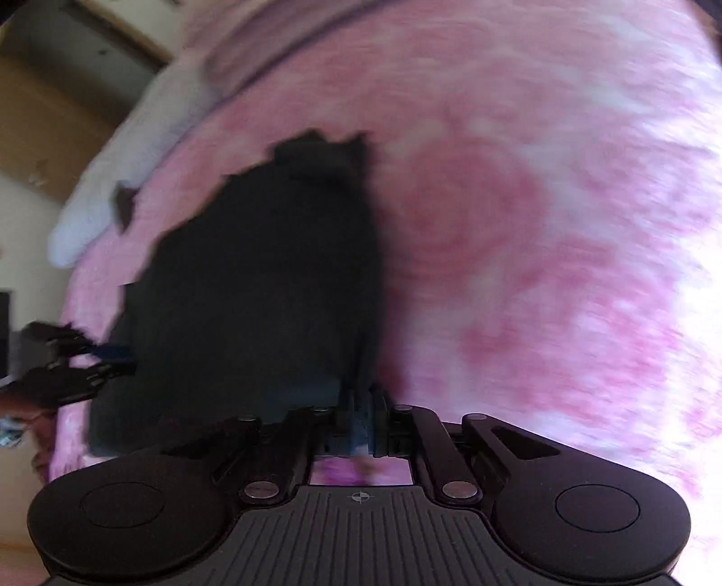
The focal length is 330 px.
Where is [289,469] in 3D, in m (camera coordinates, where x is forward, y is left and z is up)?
(0.066, 0.014, -0.035)

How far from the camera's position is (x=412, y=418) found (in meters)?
0.09

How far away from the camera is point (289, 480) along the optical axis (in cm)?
6.2

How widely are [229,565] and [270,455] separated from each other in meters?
0.04

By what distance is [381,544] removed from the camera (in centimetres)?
4.4

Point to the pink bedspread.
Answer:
[542, 226]

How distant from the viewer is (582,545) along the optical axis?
0.04 metres

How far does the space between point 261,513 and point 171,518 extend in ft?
0.06

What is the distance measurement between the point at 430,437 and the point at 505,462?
0.02 meters

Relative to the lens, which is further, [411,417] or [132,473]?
[411,417]

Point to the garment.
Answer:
[253, 280]

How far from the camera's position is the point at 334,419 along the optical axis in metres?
0.10

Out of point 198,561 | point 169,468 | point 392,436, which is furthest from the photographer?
point 392,436

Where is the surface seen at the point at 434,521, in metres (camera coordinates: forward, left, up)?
(0.049, -0.014, -0.037)

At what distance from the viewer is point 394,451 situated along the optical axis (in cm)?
9.5

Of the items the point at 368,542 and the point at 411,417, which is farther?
the point at 411,417

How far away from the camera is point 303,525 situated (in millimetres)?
48

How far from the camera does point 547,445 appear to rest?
2.77 inches
